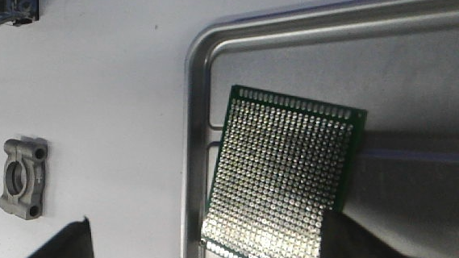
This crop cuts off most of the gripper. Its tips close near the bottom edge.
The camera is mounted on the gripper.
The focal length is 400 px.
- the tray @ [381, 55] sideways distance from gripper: right by 6.4 cm
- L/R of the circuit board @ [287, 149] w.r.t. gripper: right
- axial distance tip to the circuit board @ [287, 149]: 5.8 cm
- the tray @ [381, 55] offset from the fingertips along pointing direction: 5.2 cm
